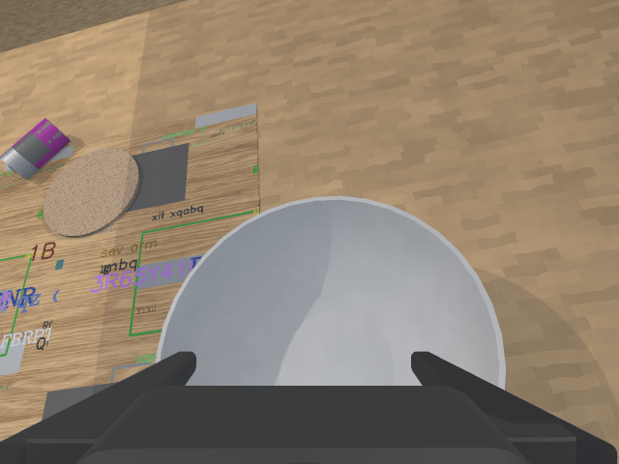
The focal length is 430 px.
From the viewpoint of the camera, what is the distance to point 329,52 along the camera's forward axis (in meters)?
0.456

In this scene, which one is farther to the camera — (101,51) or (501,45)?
(101,51)

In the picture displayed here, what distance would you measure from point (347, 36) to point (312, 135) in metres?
0.138

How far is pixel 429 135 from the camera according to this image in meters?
0.377

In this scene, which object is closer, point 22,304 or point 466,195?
point 466,195

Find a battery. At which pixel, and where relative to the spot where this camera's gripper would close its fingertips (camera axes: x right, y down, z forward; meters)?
(35, 149), offset (-0.284, -0.128, 0.306)

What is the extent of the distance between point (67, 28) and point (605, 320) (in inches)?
96.28

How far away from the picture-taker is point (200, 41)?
51.5 centimetres

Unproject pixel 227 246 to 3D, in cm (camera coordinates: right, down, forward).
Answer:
(-5.5, 0.9, 28.9)

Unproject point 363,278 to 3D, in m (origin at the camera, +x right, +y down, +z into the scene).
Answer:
(0.039, 0.034, 0.310)

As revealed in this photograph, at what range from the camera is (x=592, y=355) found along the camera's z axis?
27.1 centimetres

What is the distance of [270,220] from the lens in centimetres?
29.3

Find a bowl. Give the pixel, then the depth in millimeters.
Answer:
[332,301], 317 millimeters

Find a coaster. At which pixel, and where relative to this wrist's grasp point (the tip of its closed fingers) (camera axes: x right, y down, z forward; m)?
[92, 192], offset (-0.215, -0.081, 0.288)

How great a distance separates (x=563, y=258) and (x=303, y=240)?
0.185 meters

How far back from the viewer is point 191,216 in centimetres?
39.1

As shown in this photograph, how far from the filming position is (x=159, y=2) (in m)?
1.971

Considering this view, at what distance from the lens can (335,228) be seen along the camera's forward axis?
0.984 ft

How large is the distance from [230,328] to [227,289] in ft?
0.091

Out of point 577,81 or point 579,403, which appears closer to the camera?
point 579,403
